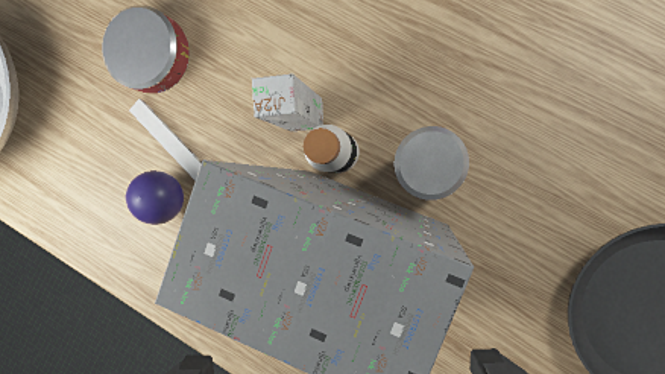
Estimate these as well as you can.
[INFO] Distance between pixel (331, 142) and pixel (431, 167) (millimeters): 97 millimetres
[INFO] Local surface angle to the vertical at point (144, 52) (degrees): 90 deg
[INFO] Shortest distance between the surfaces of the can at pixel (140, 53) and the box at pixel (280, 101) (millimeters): 119 millimetres
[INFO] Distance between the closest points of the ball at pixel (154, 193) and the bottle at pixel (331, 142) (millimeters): 146 millimetres
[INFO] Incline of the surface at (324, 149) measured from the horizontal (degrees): 1 deg
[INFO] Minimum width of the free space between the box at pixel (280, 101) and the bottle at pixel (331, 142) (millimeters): 8 millimetres
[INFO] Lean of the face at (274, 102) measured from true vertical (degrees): 90 deg
